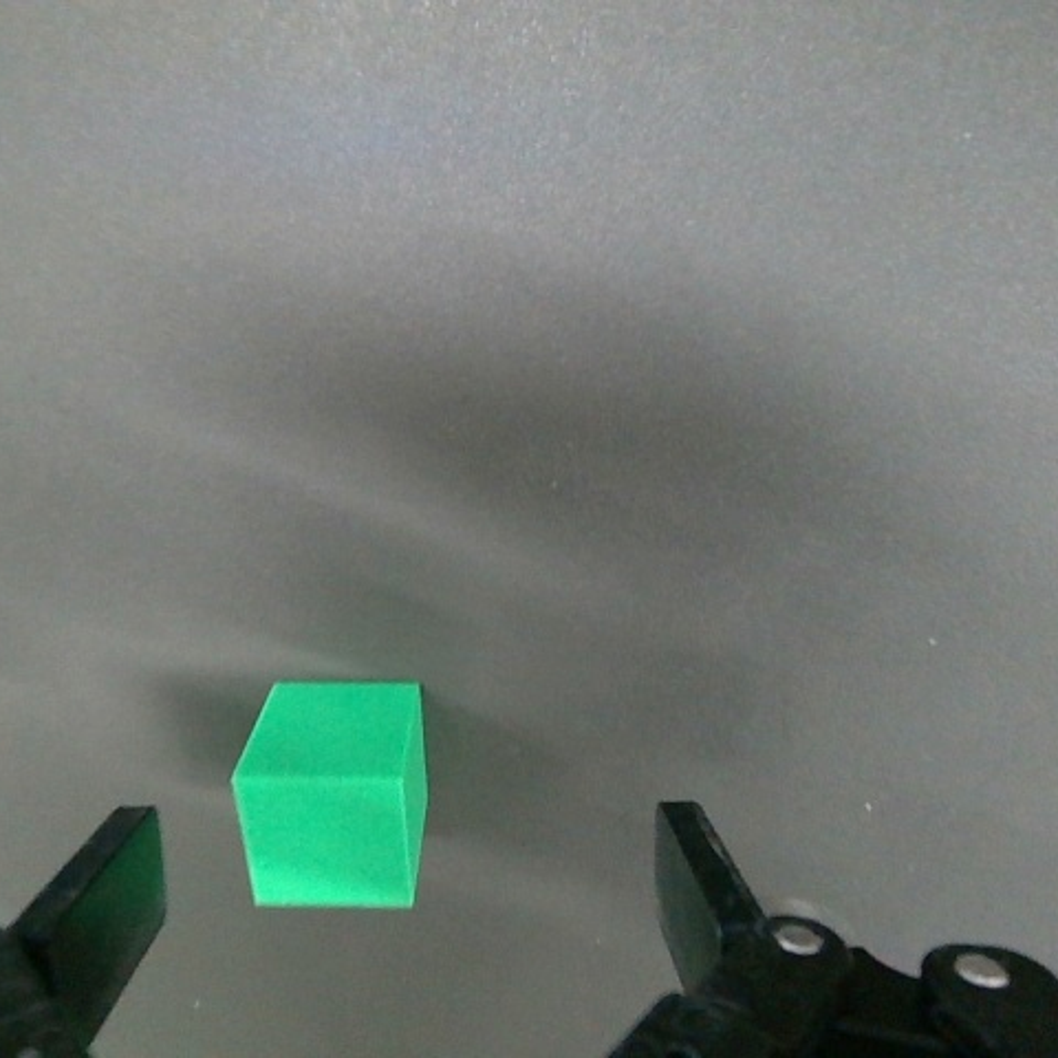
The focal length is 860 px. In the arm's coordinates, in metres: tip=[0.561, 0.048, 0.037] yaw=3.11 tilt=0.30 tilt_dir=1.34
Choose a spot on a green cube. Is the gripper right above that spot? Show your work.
Green cube: at (333, 796)
Where the gripper would land: (420, 805)
Gap right in the image ≈ -0.016 m
Gap up in the image ≈ 0.007 m
Image right, in the arm's axes = (cos(yaw), sin(yaw)) = (cos(3.11), sin(3.11)) = (-1.000, 0.032)
Image up, in the arm's axes = (-sin(yaw), cos(yaw)) = (-0.032, -1.000)
Move = gap right × image right + gap up × image up = -0.016 × (-1.000, 0.032) + 0.007 × (-0.032, -1.000) = (0.016, -0.008) m
Goal = tip + move = (0.561, 0.048) + (0.016, -0.008) = (0.577, 0.040) m
Length of the move = √(0.016² + (-0.008)²) = 0.018 m
Lined up (within 0.02 m)? 0.018 < 0.02, so yes
